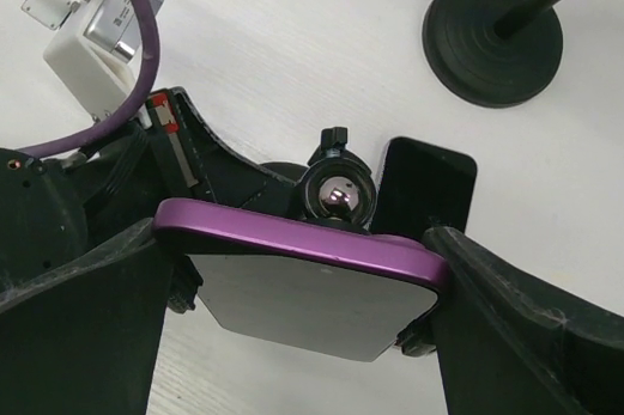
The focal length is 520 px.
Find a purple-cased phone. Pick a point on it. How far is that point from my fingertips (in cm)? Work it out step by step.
Where the fingertips would meet: at (298, 231), depth ≈ 14.9 cm
Purple-cased phone: at (316, 288), depth ≈ 12.4 cm
Ahead = object depth − fingertip depth = 12.4 − 14.9 = -2.5 cm
Right of the fingertips ≈ 0.5 cm
Down from the fingertips ≈ 1.1 cm
Distance = √(ahead² + right² + down²) = √((-2.5)² + 0.5² + 1.1²) = 2.8 cm
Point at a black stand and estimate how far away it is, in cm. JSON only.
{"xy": [492, 29], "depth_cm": 39.5}
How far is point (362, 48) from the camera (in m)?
0.400
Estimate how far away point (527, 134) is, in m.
0.403
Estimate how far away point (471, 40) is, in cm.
39.3
